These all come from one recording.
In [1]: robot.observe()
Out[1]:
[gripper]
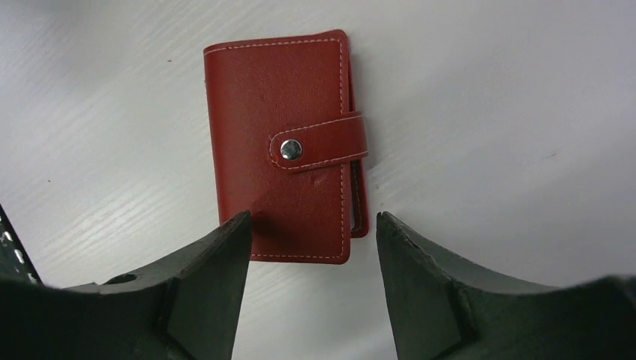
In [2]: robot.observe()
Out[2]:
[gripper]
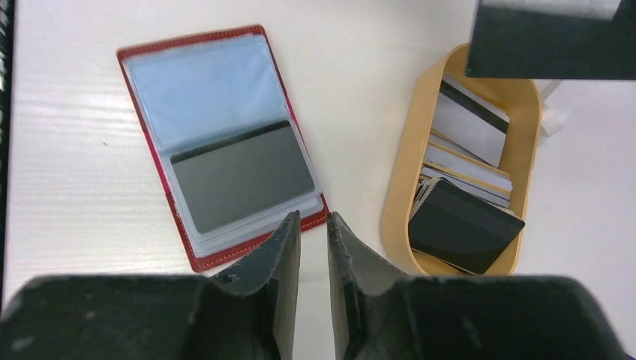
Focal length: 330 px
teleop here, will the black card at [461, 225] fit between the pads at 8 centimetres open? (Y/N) Y
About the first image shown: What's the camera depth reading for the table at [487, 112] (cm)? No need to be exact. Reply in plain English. The z-distance from the camera to the table at [487, 112] is 15 centimetres.
